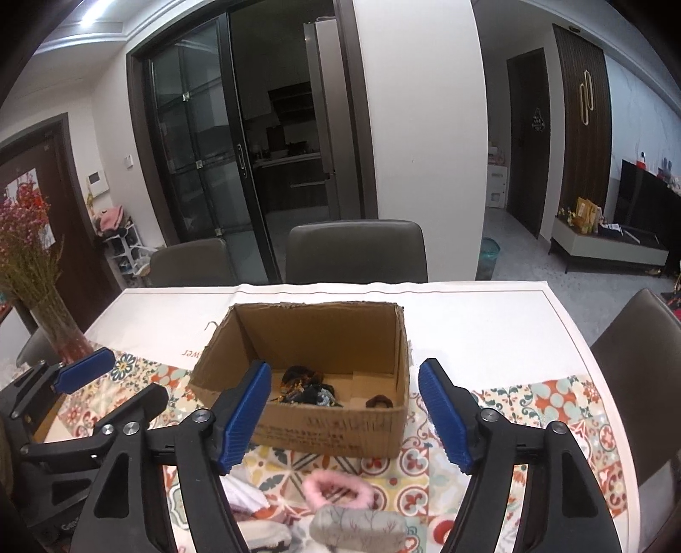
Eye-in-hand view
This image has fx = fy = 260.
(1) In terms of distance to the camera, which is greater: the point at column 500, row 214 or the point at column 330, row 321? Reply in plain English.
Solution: Looks like the point at column 500, row 214.
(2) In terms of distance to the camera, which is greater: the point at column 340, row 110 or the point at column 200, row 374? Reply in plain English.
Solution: Looks like the point at column 340, row 110.
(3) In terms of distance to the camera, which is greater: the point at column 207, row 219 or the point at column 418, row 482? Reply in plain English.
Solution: Looks like the point at column 207, row 219.
